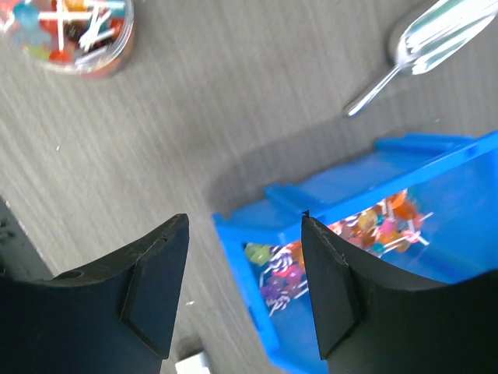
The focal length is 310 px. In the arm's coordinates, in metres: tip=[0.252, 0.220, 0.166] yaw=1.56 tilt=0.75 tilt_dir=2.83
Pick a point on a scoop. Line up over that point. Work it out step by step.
Scoop: at (433, 31)
Spot straight below the gripper: (205, 180)
Error right in the picture: about 0.206 m
Error up in the picture: about 0.139 m
Picture right, in the arm's axes = (cos(yaw), sin(yaw)) = (cos(1.56), sin(1.56)) = (0.011, 1.000)
Picture up, in the arm's axes = (-sin(yaw), cos(yaw)) = (-1.000, 0.011)
Move = error right * picture right + error up * picture up = 0.206 * (0.011, 1.000) + 0.139 * (-1.000, 0.011) = (-0.137, 0.208) m
Target = tip + move = (0.252, 0.220) + (-0.137, 0.208) = (0.115, 0.428) m
Length of the move = sqrt((-0.137)^2 + 0.208^2) = 0.249 m
Lined up already (within 0.02 m)? 0.249 >= 0.02, so no
